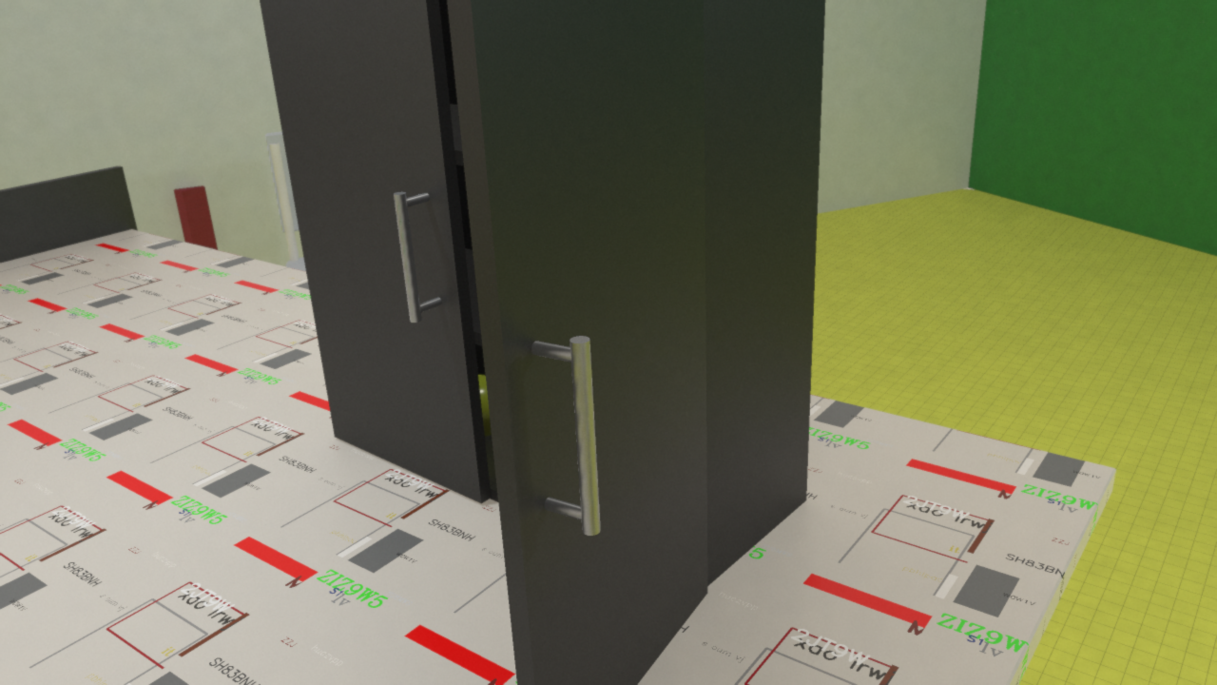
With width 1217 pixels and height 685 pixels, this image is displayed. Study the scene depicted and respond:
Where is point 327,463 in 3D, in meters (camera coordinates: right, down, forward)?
(-0.316, 0.136, 1.091)

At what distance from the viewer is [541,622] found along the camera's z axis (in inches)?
23.57

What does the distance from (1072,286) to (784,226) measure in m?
3.42

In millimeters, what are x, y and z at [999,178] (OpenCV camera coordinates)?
(2049, -859, 5082)

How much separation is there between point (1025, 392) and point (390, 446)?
242.8cm

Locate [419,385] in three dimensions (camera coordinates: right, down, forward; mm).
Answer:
(-194, 44, 995)

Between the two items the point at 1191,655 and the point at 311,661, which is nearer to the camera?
the point at 311,661

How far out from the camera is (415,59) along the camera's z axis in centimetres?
83.9

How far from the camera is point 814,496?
0.98 m

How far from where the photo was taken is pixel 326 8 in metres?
0.90

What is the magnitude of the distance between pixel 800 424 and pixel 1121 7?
4203 mm

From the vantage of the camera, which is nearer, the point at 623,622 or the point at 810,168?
the point at 623,622

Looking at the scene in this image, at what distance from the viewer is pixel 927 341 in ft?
11.05

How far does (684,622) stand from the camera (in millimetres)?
803

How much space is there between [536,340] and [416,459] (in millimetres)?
541

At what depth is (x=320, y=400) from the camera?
49.15 inches

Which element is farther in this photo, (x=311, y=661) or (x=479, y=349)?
(x=479, y=349)

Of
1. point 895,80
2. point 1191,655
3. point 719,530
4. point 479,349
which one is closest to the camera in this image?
point 719,530

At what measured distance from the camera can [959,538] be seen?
90.3cm

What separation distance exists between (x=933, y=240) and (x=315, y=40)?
3950 millimetres

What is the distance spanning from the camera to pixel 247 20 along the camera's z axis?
3.62 metres

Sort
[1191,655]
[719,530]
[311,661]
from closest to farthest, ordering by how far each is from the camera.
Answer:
[311,661] → [719,530] → [1191,655]

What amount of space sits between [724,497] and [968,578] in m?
0.23
